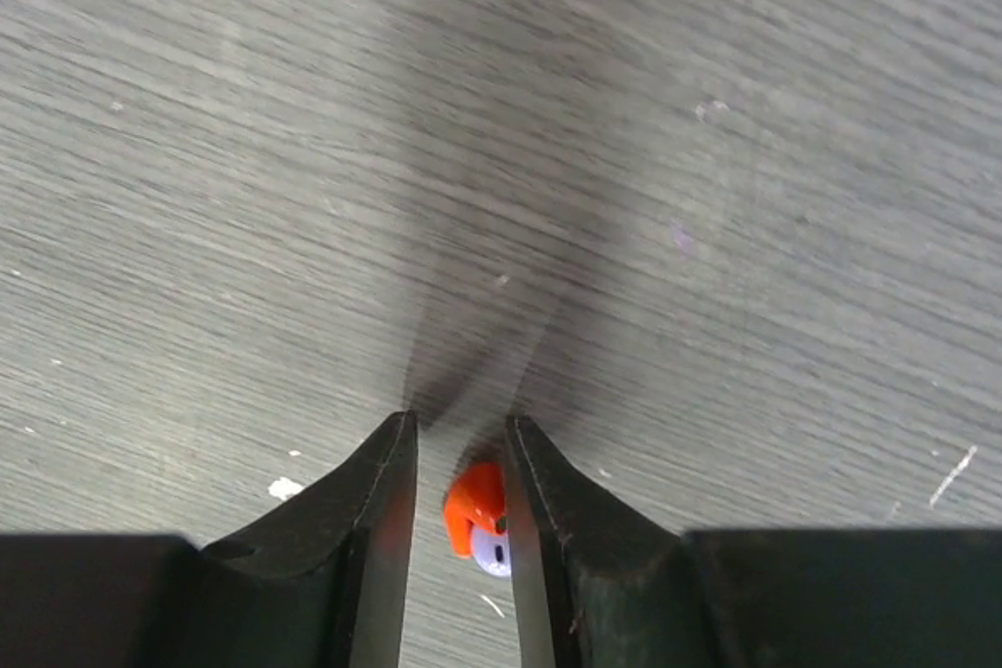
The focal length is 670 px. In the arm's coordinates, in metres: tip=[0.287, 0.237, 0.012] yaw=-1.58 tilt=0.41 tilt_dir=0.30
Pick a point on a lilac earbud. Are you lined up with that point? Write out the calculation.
Lilac earbud: pixel (490, 547)
Spot straight below the gripper: (459, 423)
Gap right in the picture ~ 0.008 m
Gap up in the picture ~ -0.026 m
Picture right, in the arm's axes = (cos(yaw), sin(yaw)) = (cos(-1.58), sin(-1.58)) = (-0.009, -1.000)
Picture up, in the arm's axes = (-sin(yaw), cos(yaw)) = (1.000, -0.009)
Move = gap right * picture right + gap up * picture up = 0.008 * (-0.009, -1.000) + (-0.026) * (1.000, -0.009) = (-0.026, -0.008) m
New position = tip + move = (0.287, 0.237) + (-0.026, -0.008) = (0.261, 0.229) m
Distance to move = sqrt((-0.026)**2 + (-0.008)**2) = 0.027 m
Lined up (within 0.02 m)? 0.027 >= 0.02, so no
